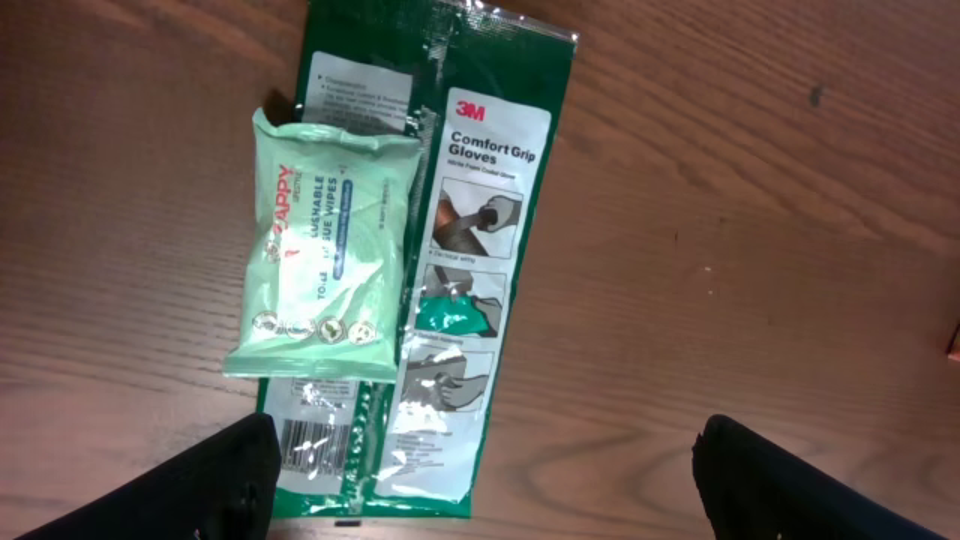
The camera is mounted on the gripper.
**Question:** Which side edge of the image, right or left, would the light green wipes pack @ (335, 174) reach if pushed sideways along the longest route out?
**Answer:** right

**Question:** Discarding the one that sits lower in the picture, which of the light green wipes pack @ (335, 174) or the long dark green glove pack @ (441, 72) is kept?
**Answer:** the long dark green glove pack

